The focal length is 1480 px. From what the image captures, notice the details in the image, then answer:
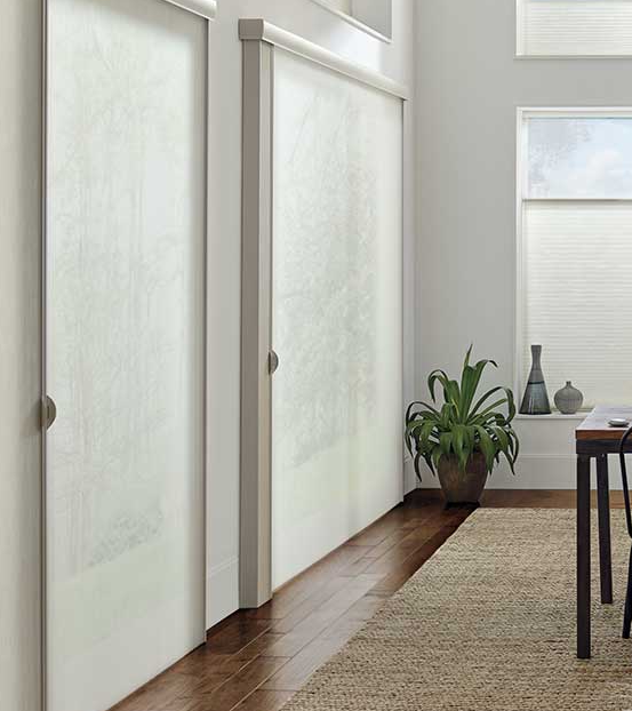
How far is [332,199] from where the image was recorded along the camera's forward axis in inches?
268

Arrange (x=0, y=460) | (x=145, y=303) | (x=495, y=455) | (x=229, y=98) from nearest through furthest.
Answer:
1. (x=0, y=460)
2. (x=145, y=303)
3. (x=229, y=98)
4. (x=495, y=455)

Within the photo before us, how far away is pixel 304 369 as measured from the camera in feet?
20.9

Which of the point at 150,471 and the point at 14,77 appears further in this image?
the point at 150,471

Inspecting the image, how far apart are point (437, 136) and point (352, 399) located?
7.61 ft

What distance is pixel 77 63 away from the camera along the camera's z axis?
4.13m

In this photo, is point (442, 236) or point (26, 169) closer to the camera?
point (26, 169)

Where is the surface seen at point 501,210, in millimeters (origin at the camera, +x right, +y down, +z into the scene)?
(1116, -871, 8865)

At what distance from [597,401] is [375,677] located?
4.64 m

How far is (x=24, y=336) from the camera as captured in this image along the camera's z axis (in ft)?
12.6

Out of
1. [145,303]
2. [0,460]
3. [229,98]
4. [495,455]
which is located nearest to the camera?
[0,460]

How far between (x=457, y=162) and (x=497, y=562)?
316 cm

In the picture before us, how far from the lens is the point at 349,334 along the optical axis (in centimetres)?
716

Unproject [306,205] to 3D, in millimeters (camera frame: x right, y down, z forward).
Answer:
(-40, -649, 6363)

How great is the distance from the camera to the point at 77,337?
4.16 metres

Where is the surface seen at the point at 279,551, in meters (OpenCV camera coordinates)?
(-0.15, 0.80, 6.07)

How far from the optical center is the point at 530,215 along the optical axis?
896 cm

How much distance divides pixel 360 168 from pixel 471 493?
2108mm

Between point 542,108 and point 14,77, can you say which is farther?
point 542,108

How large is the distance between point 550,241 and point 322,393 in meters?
2.78

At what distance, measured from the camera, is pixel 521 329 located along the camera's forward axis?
29.4 feet

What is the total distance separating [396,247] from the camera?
8.27m

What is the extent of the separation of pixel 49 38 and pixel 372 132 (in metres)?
3.83
